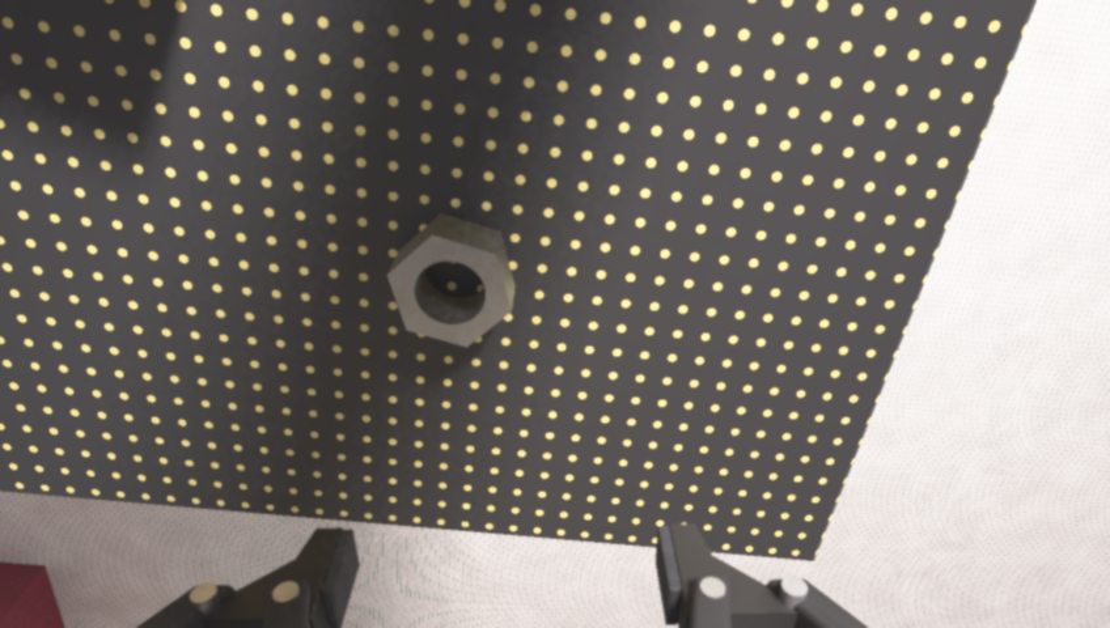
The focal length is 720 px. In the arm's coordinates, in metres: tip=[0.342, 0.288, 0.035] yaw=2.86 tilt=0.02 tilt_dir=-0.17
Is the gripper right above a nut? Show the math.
Nut: at (439, 306)
Where the gripper would land: (525, 329)
Gap right in the picture ≈ -0.025 m
Gap up in the picture ≈ 0.012 m
Picture right, in the arm's axes = (cos(yaw), sin(yaw)) = (cos(2.86), sin(2.86)) = (-0.961, 0.278)
Picture up, in the arm's axes = (-sin(yaw), cos(yaw)) = (-0.278, -0.961)
Move = gap right × picture right + gap up × picture up = -0.025 × (-0.961, 0.278) + 0.012 × (-0.278, -0.961) = (0.021, -0.018) m
Target = tip + move = (0.342, 0.288) + (0.021, -0.018) = (0.363, 0.270) m
Distance to move = √(0.021² + (-0.018)²) = 0.028 m
Lined up (within 0.02 m)? 0.028 ≥ 0.02, so no
